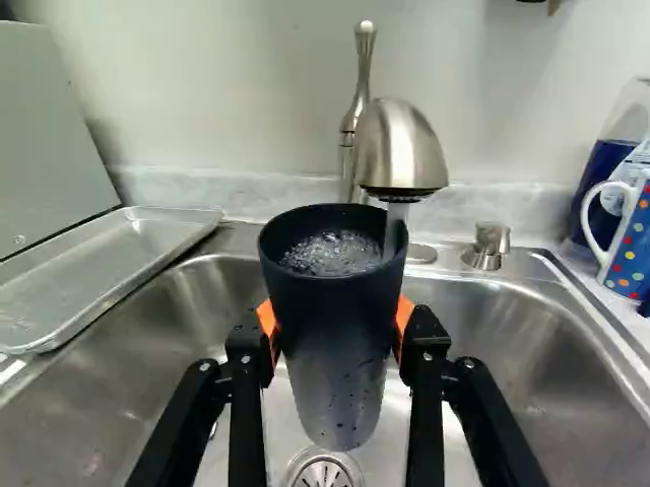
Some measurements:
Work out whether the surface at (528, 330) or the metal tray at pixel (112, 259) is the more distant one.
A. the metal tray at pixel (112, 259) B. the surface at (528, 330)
A
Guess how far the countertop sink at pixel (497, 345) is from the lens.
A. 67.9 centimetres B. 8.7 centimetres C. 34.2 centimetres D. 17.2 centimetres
C
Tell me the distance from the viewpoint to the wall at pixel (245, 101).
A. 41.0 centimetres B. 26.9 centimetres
A
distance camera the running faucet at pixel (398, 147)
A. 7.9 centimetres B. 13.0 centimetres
B
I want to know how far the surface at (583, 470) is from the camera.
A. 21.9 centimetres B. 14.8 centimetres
A
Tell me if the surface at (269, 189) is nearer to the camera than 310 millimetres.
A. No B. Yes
A
